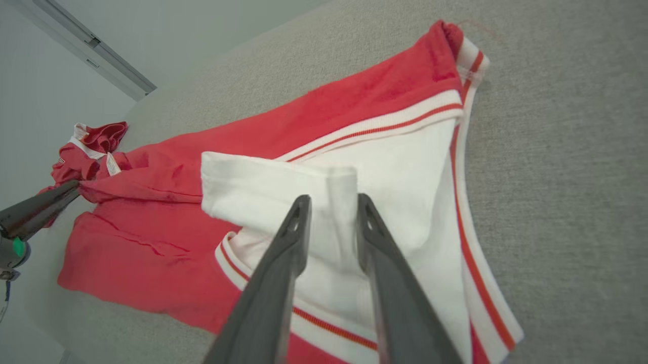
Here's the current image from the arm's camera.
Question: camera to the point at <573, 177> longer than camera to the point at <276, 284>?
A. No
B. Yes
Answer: B

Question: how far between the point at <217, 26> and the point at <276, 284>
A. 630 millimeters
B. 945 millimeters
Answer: B

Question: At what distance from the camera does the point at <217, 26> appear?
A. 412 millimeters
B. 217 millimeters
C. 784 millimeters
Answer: C

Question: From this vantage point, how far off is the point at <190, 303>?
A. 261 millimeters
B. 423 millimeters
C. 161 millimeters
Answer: C

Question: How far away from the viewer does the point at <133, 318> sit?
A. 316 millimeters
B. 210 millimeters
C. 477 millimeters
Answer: B

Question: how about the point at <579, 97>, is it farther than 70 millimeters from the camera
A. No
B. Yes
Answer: B

